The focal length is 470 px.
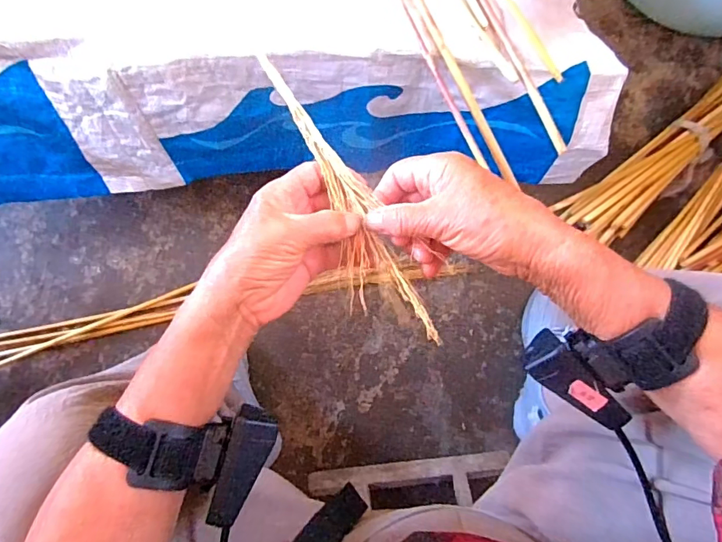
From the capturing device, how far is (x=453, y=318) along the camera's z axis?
703 millimetres

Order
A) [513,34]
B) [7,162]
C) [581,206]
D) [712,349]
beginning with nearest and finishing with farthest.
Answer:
[712,349] → [513,34] → [7,162] → [581,206]

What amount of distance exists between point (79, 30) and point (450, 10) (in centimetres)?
35.9

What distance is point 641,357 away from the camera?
0.26 m

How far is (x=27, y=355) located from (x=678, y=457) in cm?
81.3

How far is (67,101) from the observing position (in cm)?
50.5

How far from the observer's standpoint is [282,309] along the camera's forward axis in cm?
31.2

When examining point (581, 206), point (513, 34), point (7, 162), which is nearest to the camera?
point (513, 34)

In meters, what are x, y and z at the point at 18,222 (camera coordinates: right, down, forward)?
(-0.534, -0.076, 0.725)

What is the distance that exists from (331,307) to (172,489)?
45.2cm

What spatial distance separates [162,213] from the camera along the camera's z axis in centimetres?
73.1

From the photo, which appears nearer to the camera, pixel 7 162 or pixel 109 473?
pixel 109 473

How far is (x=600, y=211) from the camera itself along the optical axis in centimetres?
68.0

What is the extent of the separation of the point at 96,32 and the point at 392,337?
0.51 meters

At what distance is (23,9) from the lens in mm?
445

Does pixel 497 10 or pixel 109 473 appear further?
pixel 497 10

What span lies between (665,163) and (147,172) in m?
0.73

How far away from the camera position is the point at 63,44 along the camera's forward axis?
1.487ft

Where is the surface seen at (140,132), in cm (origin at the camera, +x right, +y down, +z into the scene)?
(-25.6, -16.0, 54.0)

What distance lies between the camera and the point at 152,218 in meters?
0.73

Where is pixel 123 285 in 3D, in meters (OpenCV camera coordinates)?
(-0.365, 0.022, 0.714)

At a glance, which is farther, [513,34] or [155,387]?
[513,34]

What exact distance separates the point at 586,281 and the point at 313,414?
51.5 centimetres
